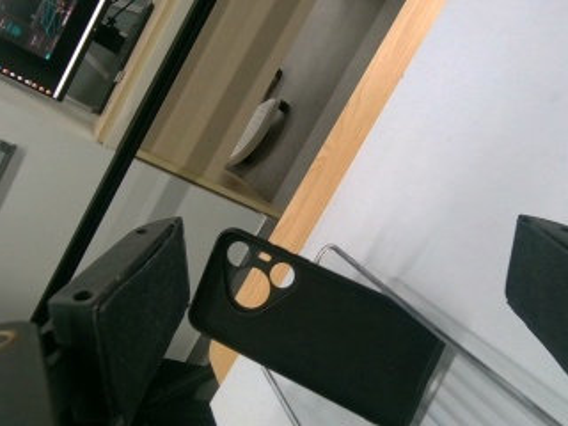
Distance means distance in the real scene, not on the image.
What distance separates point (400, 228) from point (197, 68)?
3.754 ft

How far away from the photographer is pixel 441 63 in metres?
0.342

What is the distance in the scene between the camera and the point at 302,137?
5.639ft

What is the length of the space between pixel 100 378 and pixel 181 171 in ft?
4.461

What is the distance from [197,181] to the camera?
140.4cm

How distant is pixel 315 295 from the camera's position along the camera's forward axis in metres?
0.260

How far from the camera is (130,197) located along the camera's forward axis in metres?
1.309

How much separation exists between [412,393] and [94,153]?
1.209m

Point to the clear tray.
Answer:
(497, 380)

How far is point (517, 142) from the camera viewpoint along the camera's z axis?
0.848 feet

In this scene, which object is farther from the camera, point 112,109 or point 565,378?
point 112,109

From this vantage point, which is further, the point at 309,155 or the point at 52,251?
the point at 309,155

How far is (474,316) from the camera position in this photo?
240mm

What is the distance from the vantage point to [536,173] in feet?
0.790

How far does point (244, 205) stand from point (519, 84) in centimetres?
127.4

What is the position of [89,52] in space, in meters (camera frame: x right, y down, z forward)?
(-0.859, -0.712, 1.748)

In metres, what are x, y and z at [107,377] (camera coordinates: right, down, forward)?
(-0.029, 0.027, 0.065)

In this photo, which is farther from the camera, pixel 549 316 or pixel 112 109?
pixel 112 109
